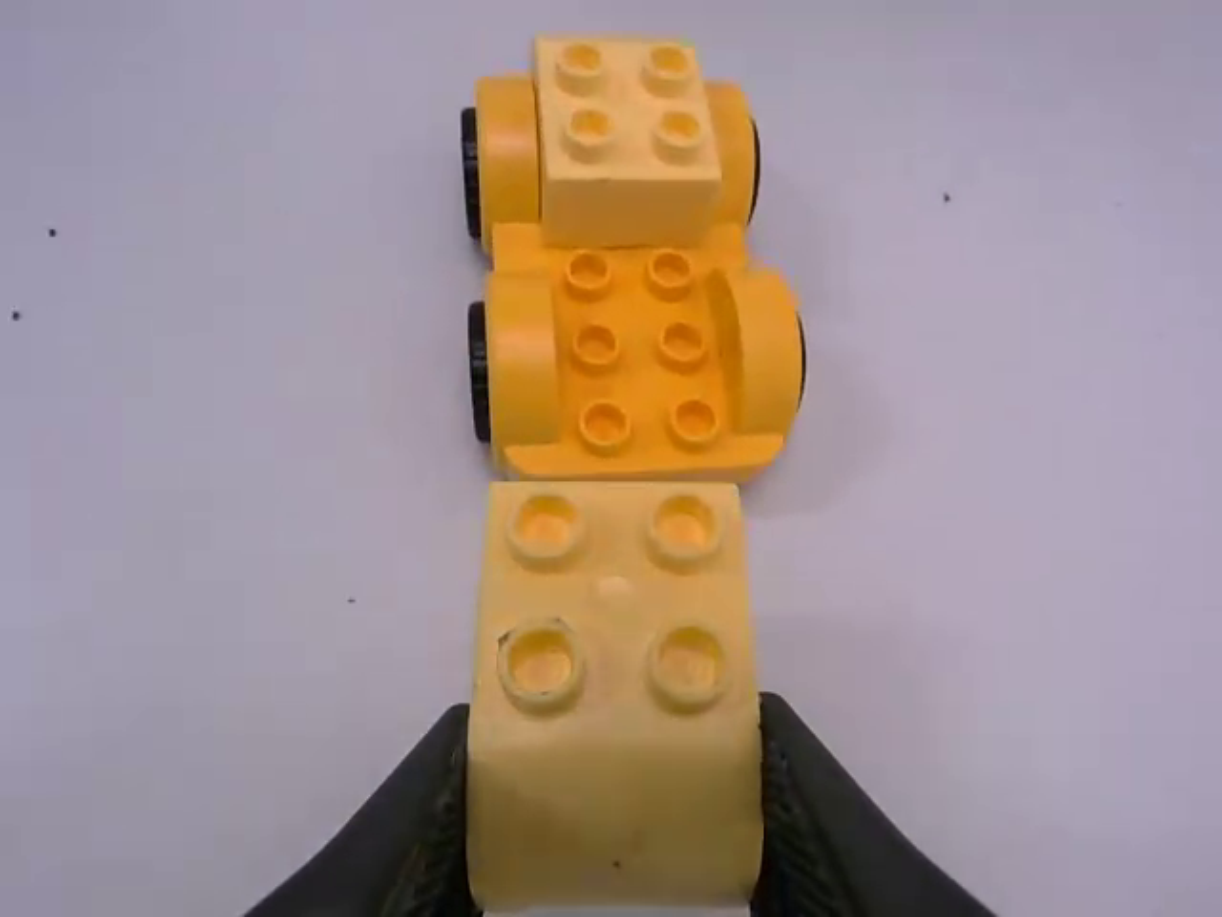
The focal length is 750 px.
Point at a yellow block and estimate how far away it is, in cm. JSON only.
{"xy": [613, 736], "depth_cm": 7.9}
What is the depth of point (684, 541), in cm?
9.1
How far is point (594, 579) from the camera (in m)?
0.087
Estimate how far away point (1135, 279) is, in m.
0.189
